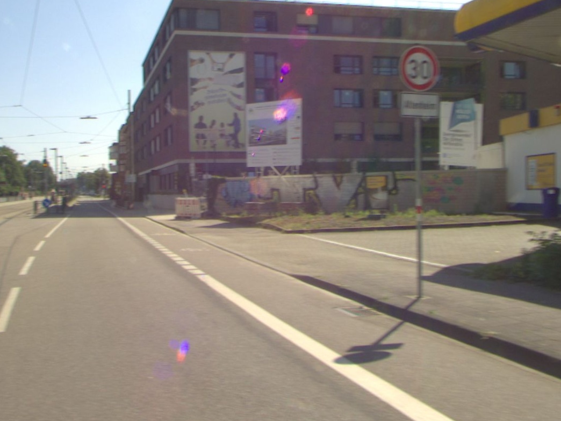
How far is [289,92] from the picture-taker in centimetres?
4680

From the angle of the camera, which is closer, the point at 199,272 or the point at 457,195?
the point at 199,272

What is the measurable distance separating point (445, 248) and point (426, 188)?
9855mm

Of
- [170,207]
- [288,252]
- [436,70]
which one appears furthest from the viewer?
[170,207]

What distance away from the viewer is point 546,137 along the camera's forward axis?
19.4 meters

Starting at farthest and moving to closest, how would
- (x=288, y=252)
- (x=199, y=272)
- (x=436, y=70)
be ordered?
(x=288, y=252) > (x=199, y=272) > (x=436, y=70)

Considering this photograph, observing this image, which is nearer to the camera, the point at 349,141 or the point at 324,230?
the point at 324,230

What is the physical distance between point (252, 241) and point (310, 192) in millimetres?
9181

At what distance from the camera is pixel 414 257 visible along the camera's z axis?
12428 mm

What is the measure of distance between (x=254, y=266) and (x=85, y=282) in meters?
3.83

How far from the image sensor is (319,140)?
1875 inches

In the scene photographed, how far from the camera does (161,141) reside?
173 ft

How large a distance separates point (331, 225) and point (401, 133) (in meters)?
33.6

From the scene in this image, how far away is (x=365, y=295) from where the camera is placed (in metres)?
7.88

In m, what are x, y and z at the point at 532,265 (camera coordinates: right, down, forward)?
(4.06, 0.85, 9.02)

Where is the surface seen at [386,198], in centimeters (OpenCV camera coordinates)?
(389, -44, 2010)

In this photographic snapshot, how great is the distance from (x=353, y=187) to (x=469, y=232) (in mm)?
8846

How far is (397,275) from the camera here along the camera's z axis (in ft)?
32.8

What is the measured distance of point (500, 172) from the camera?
72.0 feet

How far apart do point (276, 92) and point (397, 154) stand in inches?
496

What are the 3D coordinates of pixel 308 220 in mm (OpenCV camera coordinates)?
(1049, 367, 20437)

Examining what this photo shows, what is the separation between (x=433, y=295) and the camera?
25.7 ft
